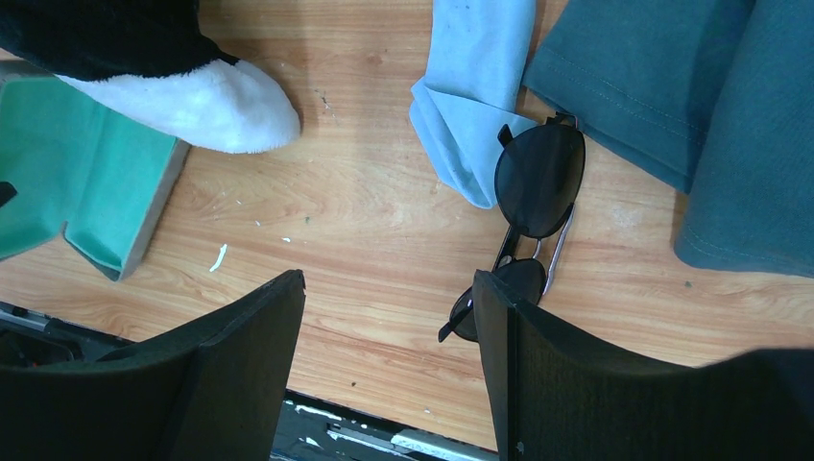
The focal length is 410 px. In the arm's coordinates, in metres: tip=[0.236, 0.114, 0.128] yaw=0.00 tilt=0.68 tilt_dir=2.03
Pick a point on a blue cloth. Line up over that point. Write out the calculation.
Blue cloth: at (475, 106)
Going straight down, the gripper lands at: (457, 214)
Offset right in the picture ≈ 0.011 m
Offset up in the picture ≈ 0.063 m
Picture right, in the arm's axes = (cos(yaw), sin(yaw)) = (cos(0.00), sin(0.00)) = (1.000, 0.000)
Picture up, in the arm's axes = (-sin(yaw), cos(yaw)) = (0.000, 1.000)
Move = offset right × picture right + offset up × picture up = 0.011 × (1.000, 0.000) + 0.063 × (0.000, 1.000) = (0.011, 0.063) m
Goal = tip + move = (0.236, 0.114) + (0.011, 0.063) = (0.247, 0.177) m
Length of the move = √(0.011² + 0.063²) = 0.064 m
Lined up before the move (within 0.02 m)? 0.064 ≥ 0.02, so no
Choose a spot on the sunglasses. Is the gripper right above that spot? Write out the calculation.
Sunglasses: at (539, 178)
Going straight down, the gripper lands at: (457, 214)
Offset right in the picture ≈ 0.047 m
Offset up in the picture ≈ 0.028 m
Picture right, in the arm's axes = (cos(yaw), sin(yaw)) = (cos(0.00), sin(0.00)) = (1.000, 0.000)
Picture up, in the arm's axes = (-sin(yaw), cos(yaw)) = (0.000, 1.000)
Move = offset right × picture right + offset up × picture up = 0.047 × (1.000, 0.000) + 0.028 × (0.000, 1.000) = (0.047, 0.028) m
Goal = tip + move = (0.236, 0.114) + (0.047, 0.028) = (0.283, 0.142) m
Length of the move = √(0.047² + 0.028²) = 0.055 m
Lined up (within 0.02 m)? 0.055 ≥ 0.02, so no
